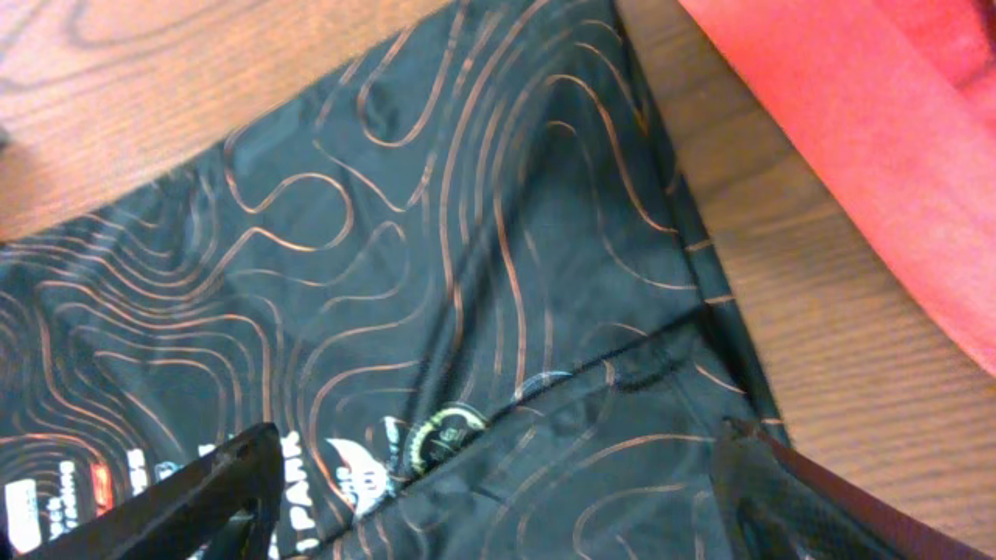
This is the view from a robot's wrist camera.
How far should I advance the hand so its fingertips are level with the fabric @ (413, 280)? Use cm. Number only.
14.9
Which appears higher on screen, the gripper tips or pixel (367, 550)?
the gripper tips
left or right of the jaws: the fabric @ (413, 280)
left
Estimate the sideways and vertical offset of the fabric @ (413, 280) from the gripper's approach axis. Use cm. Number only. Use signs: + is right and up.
-3.9, -3.1
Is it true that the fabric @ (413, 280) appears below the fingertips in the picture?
no
